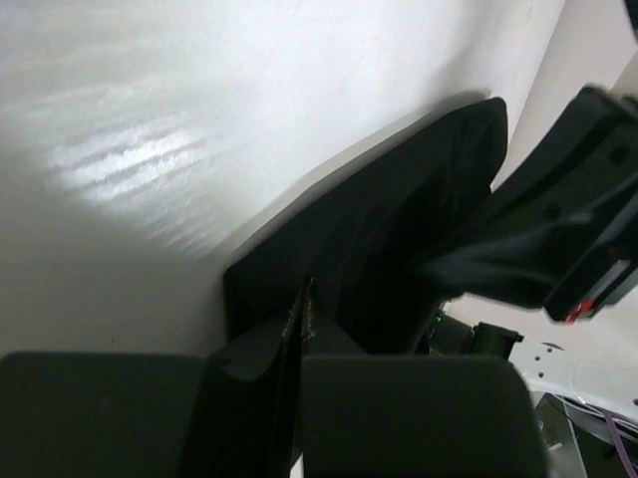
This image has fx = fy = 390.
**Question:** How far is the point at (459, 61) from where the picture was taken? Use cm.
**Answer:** It's 22.4 cm away.

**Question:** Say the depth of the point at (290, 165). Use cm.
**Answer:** Somewhere near 11.8 cm.

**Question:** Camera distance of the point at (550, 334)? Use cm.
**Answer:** Estimated at 82.8 cm.

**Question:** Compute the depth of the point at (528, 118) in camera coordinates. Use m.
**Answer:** Roughly 0.663 m.

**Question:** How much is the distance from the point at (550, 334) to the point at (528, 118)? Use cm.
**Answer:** Around 46.1 cm, point to point.

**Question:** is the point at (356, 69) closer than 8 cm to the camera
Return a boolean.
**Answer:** False

